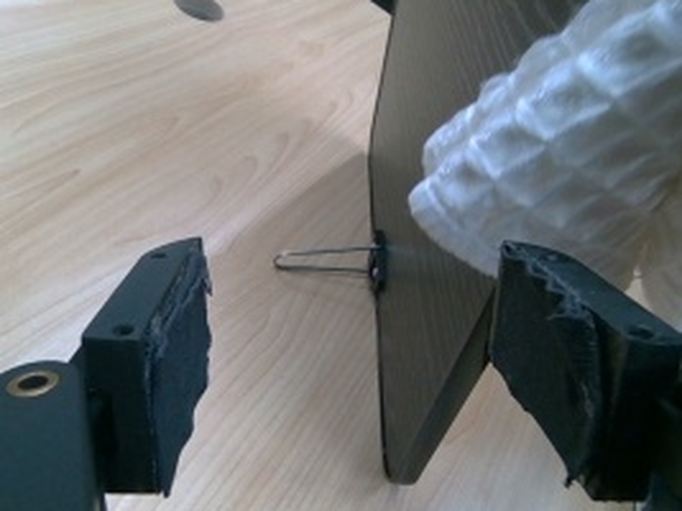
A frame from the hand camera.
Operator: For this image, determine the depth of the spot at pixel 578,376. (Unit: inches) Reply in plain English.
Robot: The spot at pixel 578,376 has a depth from the camera of 3.2 inches.
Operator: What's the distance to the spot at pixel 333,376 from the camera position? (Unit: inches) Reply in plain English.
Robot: The spot at pixel 333,376 appears at a camera distance of 13.0 inches.
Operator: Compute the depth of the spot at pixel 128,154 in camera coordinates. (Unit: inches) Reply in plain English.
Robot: Along the camera's viewing axis, the spot at pixel 128,154 is 14.5 inches out.
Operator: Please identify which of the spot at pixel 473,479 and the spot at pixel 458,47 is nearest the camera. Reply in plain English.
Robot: Of the spot at pixel 473,479 and the spot at pixel 458,47, the camera is closer to the spot at pixel 458,47.
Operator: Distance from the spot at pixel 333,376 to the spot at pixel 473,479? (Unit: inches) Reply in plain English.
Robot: Measured point to point, the spot at pixel 473,479 and the spot at pixel 333,376 are 4.0 inches apart.
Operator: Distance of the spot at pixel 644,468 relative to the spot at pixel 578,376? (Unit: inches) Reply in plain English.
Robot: The segment joining the spot at pixel 578,376 and the spot at pixel 644,468 has a length of 0.6 inches.
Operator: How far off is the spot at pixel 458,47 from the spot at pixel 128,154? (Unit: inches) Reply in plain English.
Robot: A straight line from the spot at pixel 128,154 to the spot at pixel 458,47 would be 8.9 inches long.
